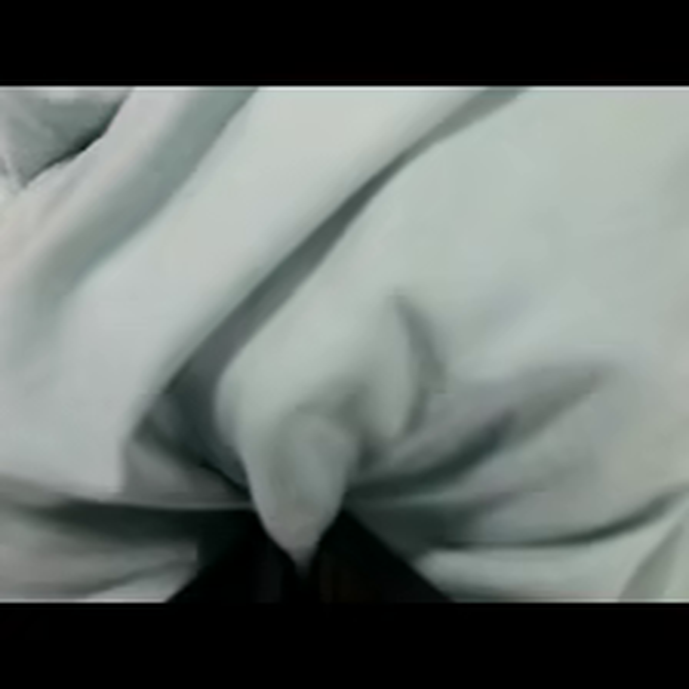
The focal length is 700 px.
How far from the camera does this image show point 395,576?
14.3 cm
